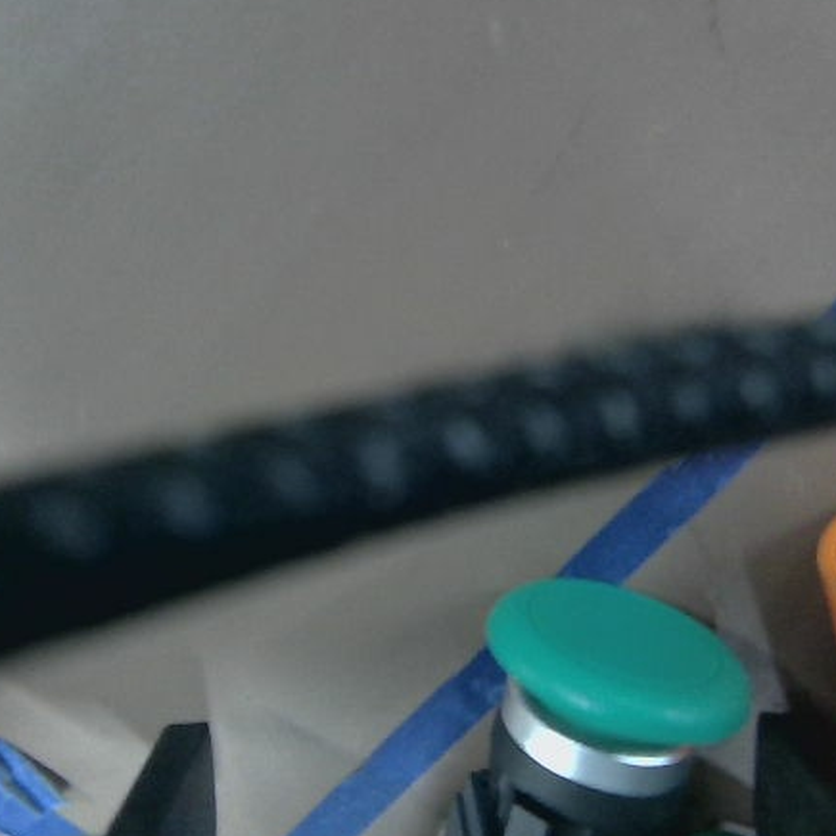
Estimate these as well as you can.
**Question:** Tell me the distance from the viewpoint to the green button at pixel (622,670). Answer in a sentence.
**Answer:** The z-distance from the camera to the green button at pixel (622,670) is 12.3 centimeters.

